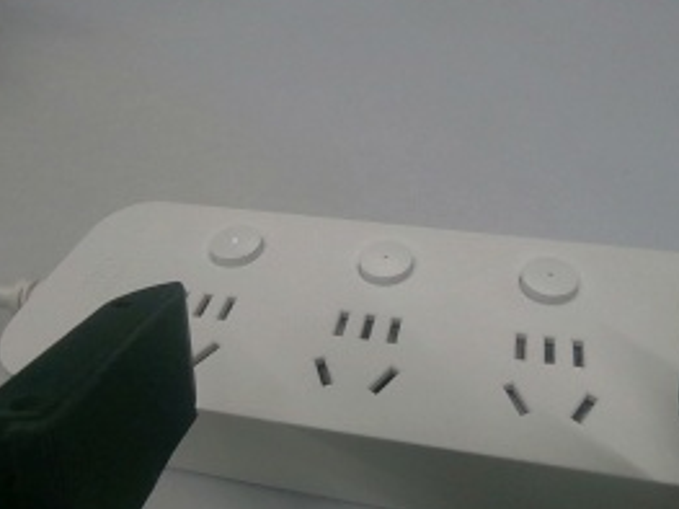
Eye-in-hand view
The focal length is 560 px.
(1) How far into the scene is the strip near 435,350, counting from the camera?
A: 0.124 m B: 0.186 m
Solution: A
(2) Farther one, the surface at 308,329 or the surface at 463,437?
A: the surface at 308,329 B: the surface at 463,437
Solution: A
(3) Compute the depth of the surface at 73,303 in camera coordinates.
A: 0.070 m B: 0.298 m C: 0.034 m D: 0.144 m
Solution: D
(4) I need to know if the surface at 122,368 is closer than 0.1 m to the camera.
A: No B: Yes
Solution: B
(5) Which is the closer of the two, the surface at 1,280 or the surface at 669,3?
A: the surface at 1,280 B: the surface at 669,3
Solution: A
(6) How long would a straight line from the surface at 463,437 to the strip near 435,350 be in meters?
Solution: 0.022 m.
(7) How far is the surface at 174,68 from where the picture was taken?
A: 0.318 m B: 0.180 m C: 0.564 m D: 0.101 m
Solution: A
